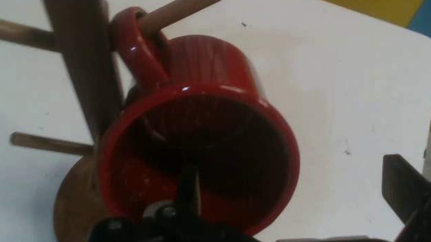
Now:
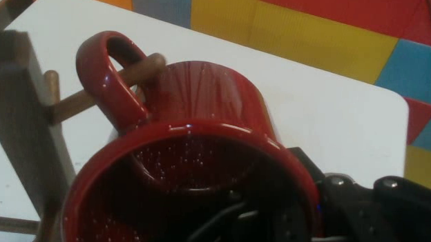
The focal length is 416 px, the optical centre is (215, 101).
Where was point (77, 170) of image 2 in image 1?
hidden
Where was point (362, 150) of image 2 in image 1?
[393, 92]
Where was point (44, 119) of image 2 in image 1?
[106, 43]
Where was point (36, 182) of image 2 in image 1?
[94, 104]
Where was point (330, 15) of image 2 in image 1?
out of view
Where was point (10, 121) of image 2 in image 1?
[75, 43]
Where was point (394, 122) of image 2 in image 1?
[427, 65]
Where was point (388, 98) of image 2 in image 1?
[423, 41]
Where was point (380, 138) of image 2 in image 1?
[412, 81]
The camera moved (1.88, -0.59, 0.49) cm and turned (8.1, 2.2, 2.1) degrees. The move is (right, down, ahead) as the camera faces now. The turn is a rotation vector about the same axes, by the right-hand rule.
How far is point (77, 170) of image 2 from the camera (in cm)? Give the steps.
Match in image 1: hidden, so can't triangulate
Depth ≈ 48.7 cm
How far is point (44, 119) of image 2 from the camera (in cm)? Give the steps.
Match in image 1: (106, 43)
Lens distortion: small
Without the rotation = (106, 43) rotated by (-8.1, -2.2, -2.1) degrees = (89, 106)
Shift in x = 89 − 44 = 45 px
Pixels from centre = 89 − 215 = -126 px
Depth = (focal length × move right − pixels from centre × move ahead) ÷ shift = (416 × 1.88 − (-126) × 0.49) ÷ 45 = (782.08 − (-61.74)) ÷ 45 = 843.82 ÷ 45 = 18.8 cm
